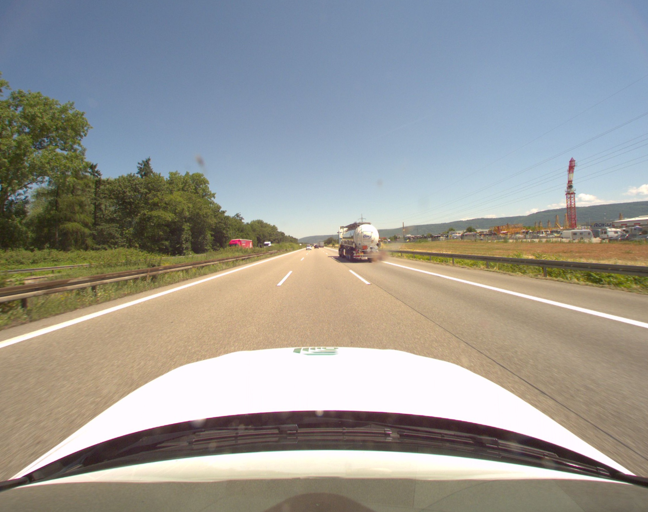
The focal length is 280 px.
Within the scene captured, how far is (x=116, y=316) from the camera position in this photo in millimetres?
6139

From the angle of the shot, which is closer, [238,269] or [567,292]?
[567,292]

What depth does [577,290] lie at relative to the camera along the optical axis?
8.94 m

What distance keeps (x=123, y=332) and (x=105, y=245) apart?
181 feet

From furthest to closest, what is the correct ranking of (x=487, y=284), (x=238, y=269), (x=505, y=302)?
(x=238, y=269) → (x=487, y=284) → (x=505, y=302)

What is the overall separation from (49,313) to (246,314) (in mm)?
4570

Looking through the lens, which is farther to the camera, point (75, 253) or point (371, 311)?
point (75, 253)

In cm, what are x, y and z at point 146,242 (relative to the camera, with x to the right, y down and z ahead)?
(-3446, -258, 5200)

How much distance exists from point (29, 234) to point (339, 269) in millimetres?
51435

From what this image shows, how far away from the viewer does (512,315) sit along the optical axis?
600 cm

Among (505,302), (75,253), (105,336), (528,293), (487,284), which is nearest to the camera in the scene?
(105,336)

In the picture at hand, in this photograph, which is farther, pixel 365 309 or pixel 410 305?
pixel 410 305

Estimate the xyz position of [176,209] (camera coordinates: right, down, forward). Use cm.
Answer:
(-3084, -947, 5605)

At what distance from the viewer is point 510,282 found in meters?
10.9

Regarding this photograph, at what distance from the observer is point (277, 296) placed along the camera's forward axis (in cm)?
843

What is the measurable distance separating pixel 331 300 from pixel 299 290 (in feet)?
6.88

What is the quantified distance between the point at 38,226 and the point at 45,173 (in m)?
11.4

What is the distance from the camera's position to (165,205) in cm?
5243

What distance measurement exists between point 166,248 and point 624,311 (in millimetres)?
65847

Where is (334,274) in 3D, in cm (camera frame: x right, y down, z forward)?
(46, 93, 1420)

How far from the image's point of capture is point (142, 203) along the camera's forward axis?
53842mm

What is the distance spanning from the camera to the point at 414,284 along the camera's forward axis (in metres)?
10.7

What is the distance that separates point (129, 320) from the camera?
573cm
